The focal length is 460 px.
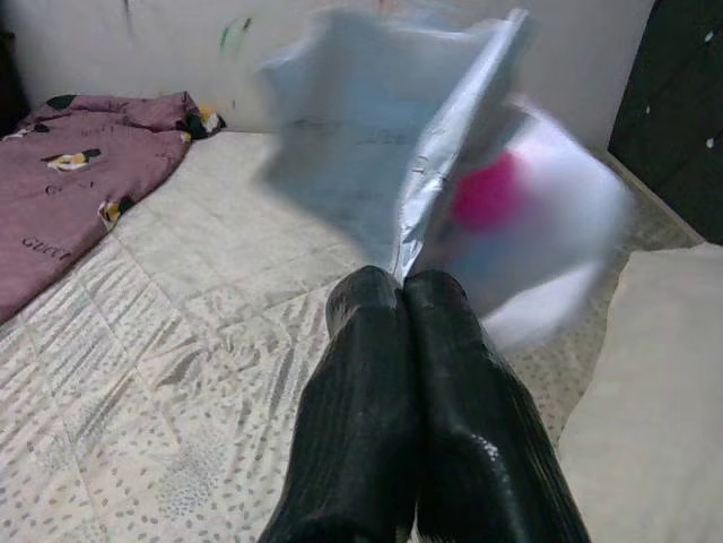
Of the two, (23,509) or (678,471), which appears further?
(23,509)

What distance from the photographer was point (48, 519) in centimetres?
46.2

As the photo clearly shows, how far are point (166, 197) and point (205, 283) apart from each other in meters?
0.363

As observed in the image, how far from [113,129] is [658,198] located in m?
1.405

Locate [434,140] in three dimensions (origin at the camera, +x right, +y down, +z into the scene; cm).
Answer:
(1.8, -3.2, 11.5)

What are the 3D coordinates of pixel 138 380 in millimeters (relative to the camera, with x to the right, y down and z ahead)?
(-290, 146, 606)

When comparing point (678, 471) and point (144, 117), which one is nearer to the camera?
point (678, 471)

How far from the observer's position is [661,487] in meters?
0.373

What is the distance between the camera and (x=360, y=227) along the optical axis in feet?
0.453

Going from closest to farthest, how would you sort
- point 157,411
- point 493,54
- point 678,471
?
point 493,54 → point 678,471 → point 157,411

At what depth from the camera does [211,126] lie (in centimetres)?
137.3

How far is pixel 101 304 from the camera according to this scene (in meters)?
0.733

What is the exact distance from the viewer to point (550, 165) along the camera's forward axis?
0.390 ft

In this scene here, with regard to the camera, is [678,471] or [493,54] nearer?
[493,54]

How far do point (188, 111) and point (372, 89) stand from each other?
4.372 ft

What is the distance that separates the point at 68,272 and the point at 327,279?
452 mm

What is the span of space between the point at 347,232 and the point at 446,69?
2.08 inches

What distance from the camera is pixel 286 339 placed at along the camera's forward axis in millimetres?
672

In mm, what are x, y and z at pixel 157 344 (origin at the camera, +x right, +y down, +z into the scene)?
(-290, 108, 662)

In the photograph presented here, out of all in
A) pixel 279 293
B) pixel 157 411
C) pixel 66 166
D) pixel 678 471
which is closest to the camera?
pixel 678 471

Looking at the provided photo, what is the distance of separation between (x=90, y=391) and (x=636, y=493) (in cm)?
60.9

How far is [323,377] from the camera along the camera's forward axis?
65 millimetres

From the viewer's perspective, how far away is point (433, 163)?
11.3cm
